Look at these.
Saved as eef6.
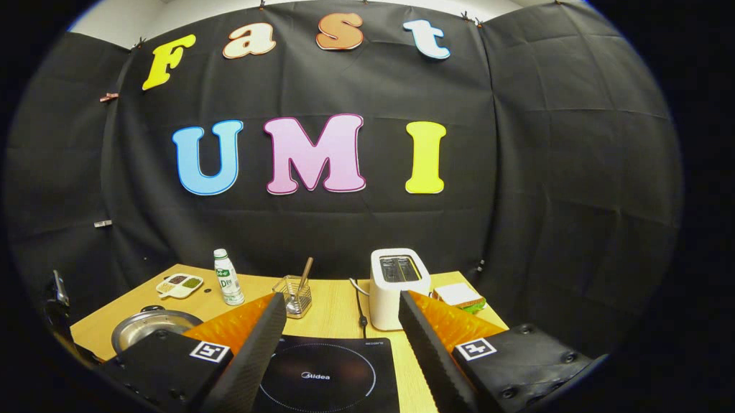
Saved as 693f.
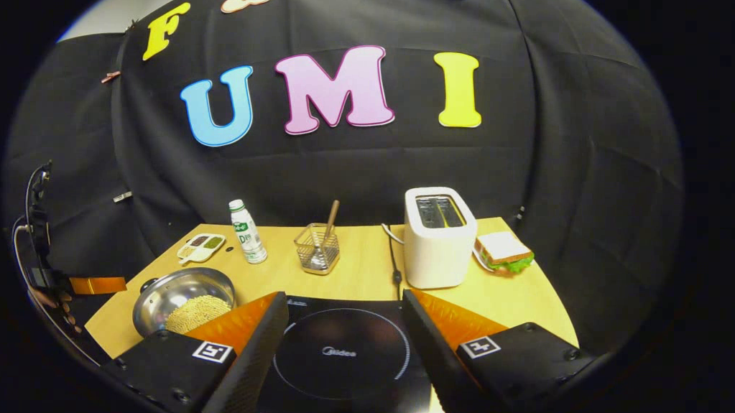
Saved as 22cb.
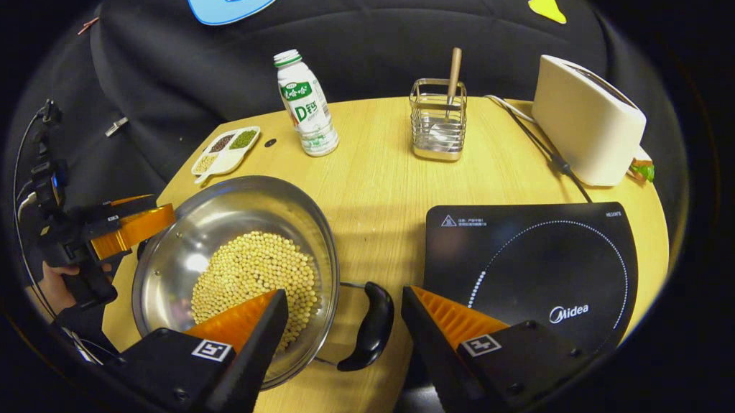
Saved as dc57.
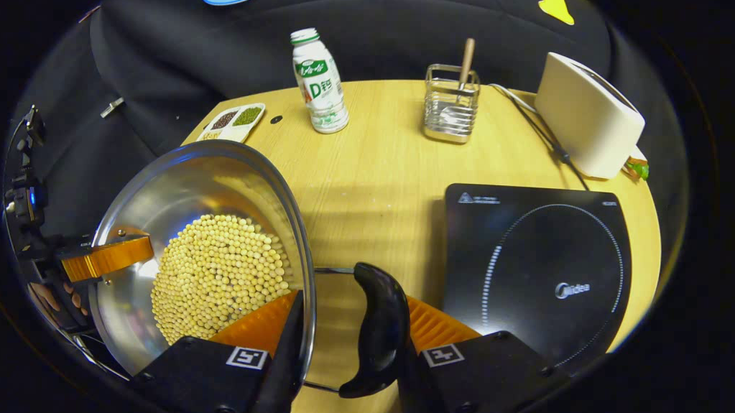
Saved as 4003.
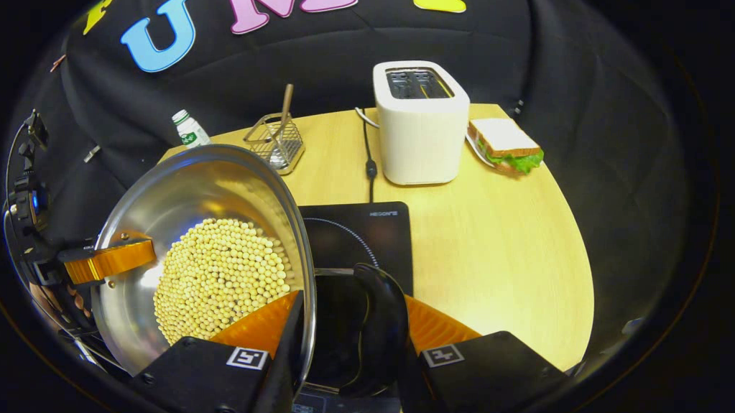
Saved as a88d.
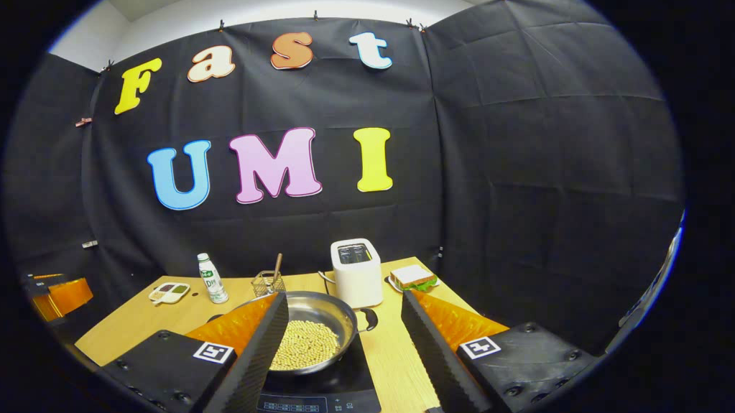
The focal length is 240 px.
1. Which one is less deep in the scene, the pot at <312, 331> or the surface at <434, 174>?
pot at <312, 331>
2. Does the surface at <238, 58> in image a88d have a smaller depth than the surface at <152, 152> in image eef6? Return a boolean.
False
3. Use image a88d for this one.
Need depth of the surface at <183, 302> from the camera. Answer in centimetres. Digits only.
57.1
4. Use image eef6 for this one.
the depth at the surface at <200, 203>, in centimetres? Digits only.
77.6
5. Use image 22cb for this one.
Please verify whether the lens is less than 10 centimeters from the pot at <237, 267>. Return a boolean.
False
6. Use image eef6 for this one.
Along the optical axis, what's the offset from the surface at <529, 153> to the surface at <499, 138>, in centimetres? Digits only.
15.3
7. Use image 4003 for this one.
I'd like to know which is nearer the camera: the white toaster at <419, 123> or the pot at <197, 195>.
pot
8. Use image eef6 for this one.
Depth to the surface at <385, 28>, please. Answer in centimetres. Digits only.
77.7
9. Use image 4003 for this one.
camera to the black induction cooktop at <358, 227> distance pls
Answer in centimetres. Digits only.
29.8
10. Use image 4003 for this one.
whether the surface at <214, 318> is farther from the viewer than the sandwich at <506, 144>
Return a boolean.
False
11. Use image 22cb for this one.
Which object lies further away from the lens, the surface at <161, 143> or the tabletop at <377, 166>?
surface at <161, 143>
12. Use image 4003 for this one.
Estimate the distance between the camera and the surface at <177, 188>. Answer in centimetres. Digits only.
18.4
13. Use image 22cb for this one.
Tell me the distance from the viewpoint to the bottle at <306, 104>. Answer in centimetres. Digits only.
29.7
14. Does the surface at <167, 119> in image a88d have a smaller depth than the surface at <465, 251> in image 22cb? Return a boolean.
False
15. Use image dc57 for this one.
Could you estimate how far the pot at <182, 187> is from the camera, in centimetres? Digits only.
18.8
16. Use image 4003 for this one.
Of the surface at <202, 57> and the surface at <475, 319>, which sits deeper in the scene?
surface at <202, 57>
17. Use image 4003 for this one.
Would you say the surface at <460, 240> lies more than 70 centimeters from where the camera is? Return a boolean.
False
